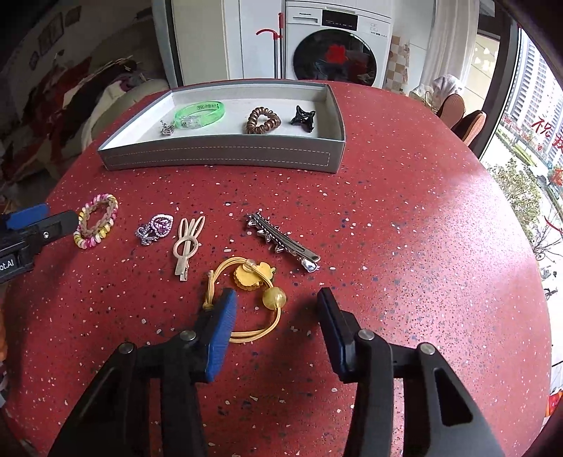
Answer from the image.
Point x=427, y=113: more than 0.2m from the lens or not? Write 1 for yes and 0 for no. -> 1
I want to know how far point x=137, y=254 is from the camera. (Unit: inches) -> 5.8
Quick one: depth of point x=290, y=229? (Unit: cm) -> 15.9
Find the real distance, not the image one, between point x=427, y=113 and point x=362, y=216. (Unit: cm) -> 43.0
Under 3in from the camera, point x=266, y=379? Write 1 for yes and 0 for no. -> 0
